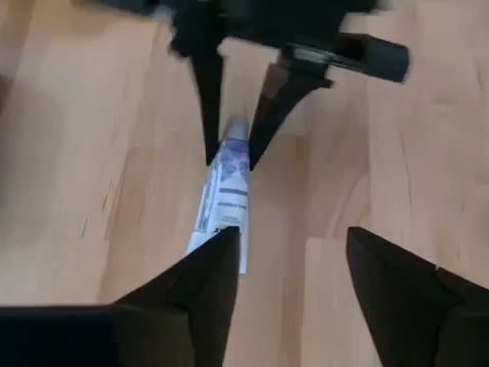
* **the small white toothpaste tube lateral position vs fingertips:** 3 cm left.
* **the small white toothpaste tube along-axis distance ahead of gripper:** 8 cm.
